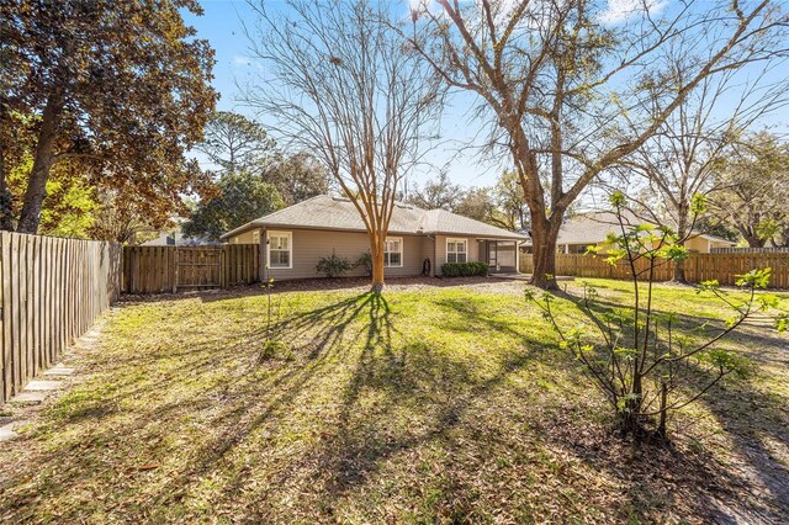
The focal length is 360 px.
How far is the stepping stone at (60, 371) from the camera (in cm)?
436.7
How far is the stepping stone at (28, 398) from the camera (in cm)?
356.2
